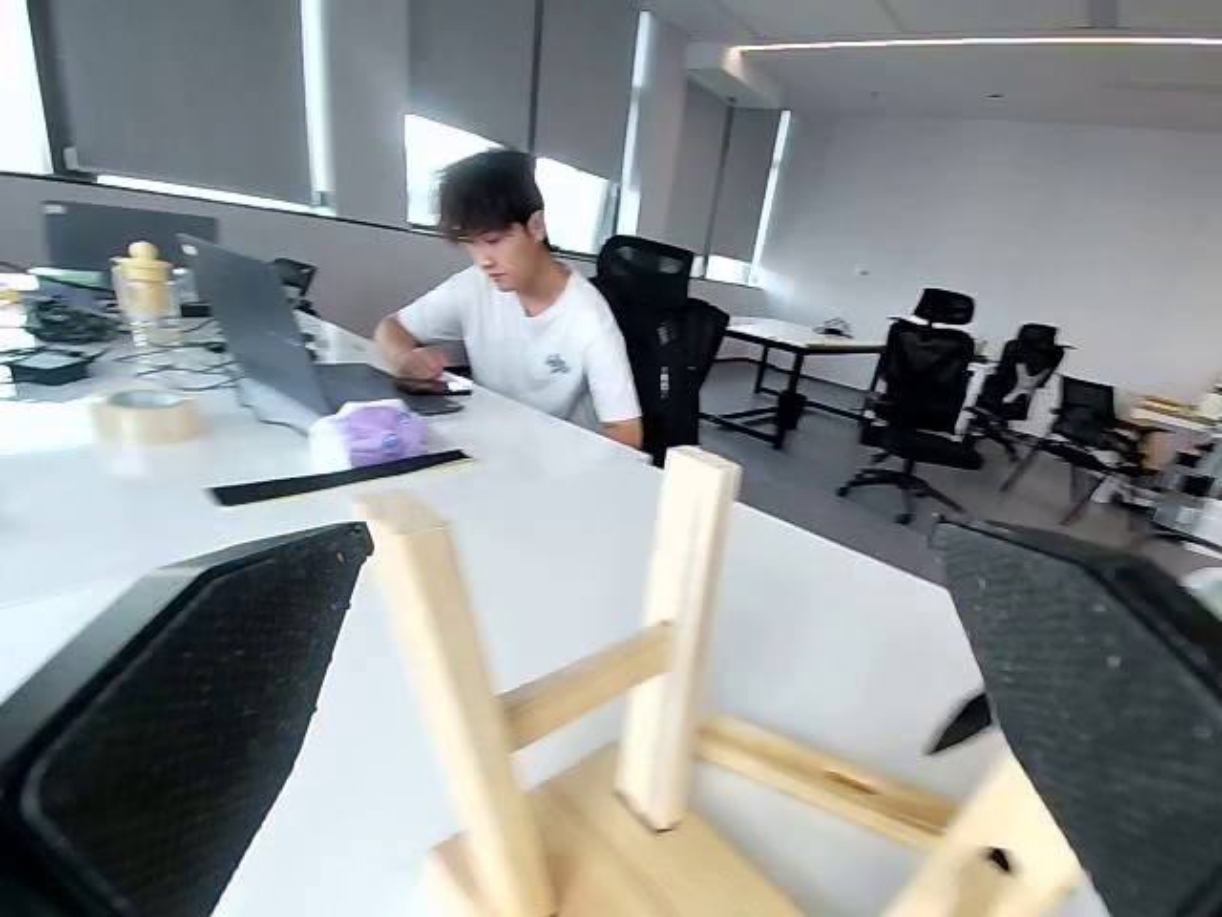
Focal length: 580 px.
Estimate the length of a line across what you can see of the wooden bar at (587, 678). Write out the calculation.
Physical span ≈ 2.5 cm
Edge pixels: (579, 662), (600, 705)
Apparent span = √((600 − 579)² + (705 − 662)²) = 48 px
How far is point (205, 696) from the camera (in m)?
0.06
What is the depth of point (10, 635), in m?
0.41
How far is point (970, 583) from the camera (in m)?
0.08
